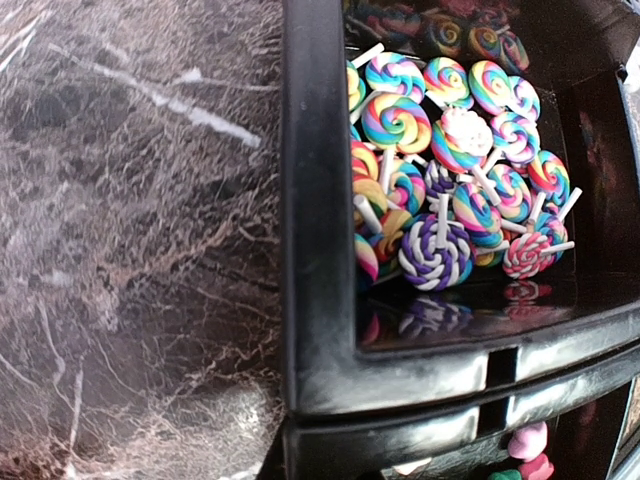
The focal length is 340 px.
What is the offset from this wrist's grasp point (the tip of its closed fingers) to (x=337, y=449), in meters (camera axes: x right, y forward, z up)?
(0.002, -0.044, 0.021)

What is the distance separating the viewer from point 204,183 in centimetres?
12.6

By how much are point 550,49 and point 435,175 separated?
0.086m

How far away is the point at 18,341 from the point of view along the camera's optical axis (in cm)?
10.9

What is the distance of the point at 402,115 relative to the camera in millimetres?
117

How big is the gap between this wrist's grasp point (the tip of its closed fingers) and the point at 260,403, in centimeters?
4.7

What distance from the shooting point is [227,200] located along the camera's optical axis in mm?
128

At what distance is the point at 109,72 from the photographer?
0.117 meters

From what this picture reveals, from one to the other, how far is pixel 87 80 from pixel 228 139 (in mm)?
71

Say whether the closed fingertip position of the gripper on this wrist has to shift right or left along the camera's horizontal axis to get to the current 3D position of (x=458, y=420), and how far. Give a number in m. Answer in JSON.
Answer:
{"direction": "right", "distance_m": 0.023}

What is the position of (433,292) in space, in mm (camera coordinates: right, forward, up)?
(41, 110, -17)

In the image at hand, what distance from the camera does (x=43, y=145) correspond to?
11.1 cm

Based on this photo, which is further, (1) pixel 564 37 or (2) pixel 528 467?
(2) pixel 528 467

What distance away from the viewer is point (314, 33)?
0.054 meters

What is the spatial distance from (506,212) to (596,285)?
0.047 metres

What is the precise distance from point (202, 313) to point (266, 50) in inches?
4.38

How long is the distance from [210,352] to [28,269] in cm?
8.8

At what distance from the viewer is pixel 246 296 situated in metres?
0.130

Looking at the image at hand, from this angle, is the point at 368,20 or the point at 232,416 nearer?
the point at 368,20

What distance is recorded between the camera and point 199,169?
0.412 ft

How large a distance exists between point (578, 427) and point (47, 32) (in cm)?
33.4

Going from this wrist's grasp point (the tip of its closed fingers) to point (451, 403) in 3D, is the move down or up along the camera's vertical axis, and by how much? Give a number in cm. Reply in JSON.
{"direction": "up", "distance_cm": 2.6}

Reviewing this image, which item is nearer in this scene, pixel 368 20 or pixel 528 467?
pixel 368 20

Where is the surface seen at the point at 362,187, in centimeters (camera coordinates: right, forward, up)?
(1.6, 10.6, 1.7)

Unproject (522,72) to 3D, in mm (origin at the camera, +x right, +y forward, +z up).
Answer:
(104, 133, 83)
